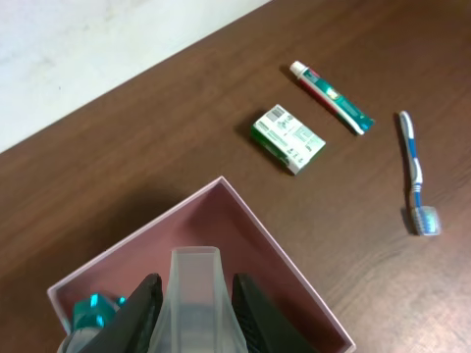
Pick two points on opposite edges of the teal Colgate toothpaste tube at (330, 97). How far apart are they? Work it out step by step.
Real size ≈ 14.6 cm
Opposite edges: (291, 65), (367, 128)
Apparent size = √((367 − 291)² + (128 − 65)²) = 99 px
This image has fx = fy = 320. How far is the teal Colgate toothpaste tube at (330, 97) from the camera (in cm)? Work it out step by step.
Depth = focal length × real size / apparent size = 320 × 14.6 / 99 = 47.2 cm
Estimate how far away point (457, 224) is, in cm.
41.4
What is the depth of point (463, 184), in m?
0.437
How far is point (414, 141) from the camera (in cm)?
46.0
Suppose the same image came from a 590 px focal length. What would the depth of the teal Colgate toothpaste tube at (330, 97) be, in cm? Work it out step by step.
Depth = focal length × real size / apparent size = 590 × 14.6 / 99 = 87.0 cm
